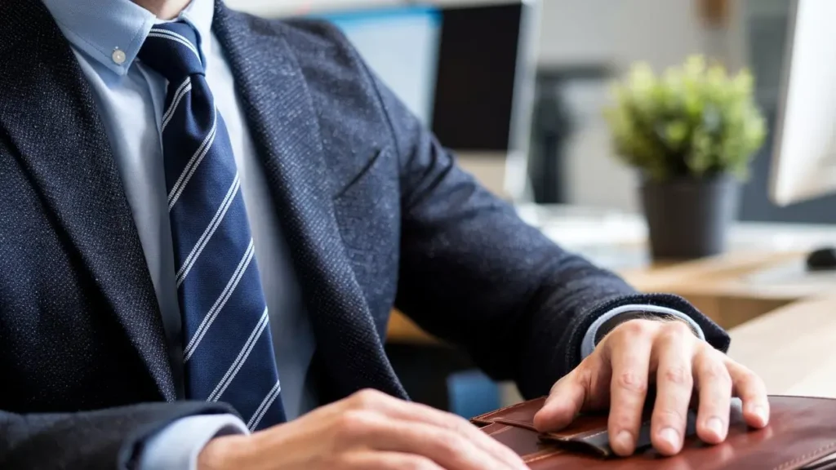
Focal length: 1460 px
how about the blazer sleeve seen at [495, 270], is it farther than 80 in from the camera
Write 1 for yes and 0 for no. 0
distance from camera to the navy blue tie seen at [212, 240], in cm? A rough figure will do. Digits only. 112
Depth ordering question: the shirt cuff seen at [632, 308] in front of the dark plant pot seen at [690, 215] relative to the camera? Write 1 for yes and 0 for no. 1
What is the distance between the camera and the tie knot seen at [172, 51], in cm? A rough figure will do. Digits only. 116
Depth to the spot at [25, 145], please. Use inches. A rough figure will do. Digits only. 43
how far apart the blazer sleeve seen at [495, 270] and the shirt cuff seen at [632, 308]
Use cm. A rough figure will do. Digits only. 20
